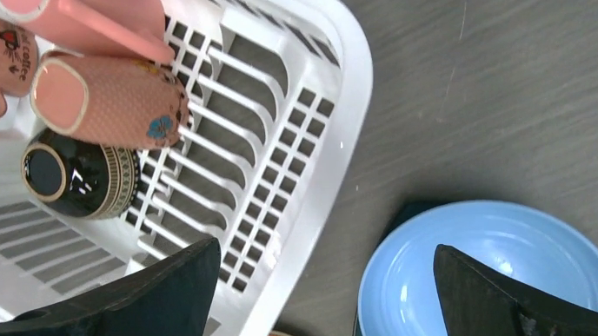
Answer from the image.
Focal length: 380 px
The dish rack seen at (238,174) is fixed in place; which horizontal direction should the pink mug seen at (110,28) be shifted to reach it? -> right
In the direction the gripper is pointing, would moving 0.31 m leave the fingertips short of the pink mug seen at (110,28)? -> no
